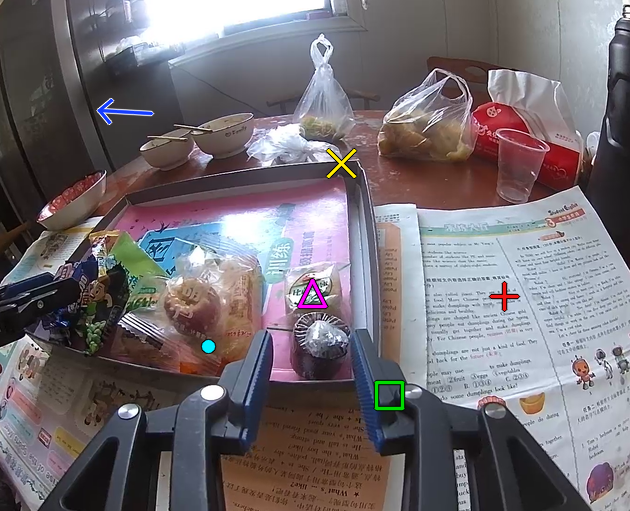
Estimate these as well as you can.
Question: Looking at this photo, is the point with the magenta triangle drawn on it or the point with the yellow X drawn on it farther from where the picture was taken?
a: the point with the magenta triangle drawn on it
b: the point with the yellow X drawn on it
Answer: b

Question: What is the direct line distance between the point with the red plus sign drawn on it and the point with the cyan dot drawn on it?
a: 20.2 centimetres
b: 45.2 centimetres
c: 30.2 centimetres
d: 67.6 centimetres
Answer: a

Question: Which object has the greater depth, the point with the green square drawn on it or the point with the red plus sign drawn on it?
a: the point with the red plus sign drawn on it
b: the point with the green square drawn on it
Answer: a

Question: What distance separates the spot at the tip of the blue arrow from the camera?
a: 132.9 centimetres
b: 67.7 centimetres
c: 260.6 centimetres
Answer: b

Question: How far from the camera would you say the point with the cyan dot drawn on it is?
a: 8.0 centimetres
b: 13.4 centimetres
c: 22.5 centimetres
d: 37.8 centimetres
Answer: b

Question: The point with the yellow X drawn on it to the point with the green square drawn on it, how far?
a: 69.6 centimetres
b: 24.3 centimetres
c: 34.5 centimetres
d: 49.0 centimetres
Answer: b

